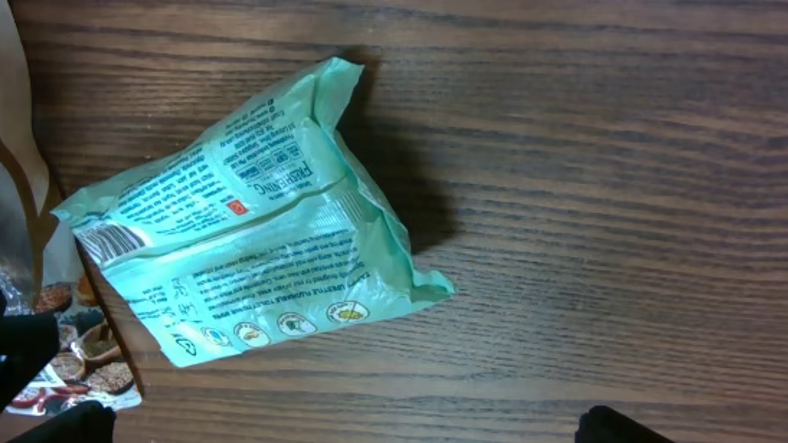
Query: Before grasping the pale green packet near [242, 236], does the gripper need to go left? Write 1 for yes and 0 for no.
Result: 1
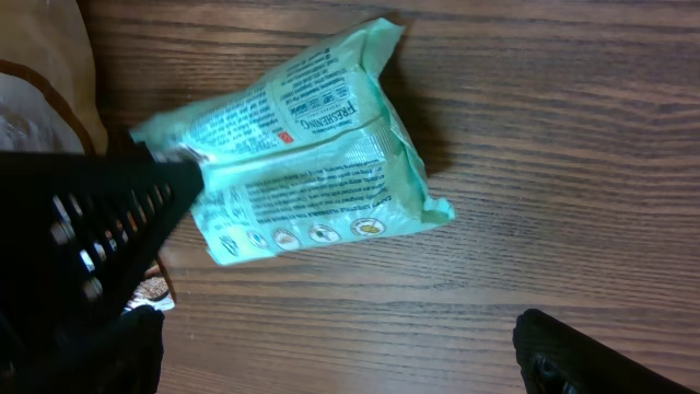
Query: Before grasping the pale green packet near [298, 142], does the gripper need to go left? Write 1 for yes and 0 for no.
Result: 1
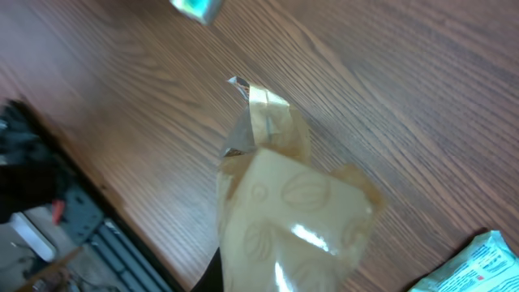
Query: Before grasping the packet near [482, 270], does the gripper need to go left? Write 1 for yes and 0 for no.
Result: 0
